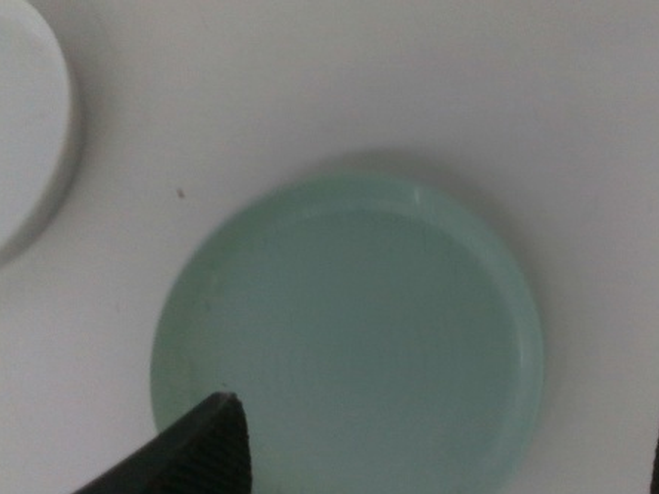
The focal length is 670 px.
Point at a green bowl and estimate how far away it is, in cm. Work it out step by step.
Pixel: (349, 310)
Endpoints: (153, 353), (542, 353)
Apparent size = 542 − 153 = 389 px
Real size ≈ 18.9 cm
Depth = focal length × real size ÷ apparent size = 670 × 18.9 ÷ 389 = 32.6 cm
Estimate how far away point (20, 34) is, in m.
0.405
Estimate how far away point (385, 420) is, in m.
0.308
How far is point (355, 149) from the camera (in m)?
0.350
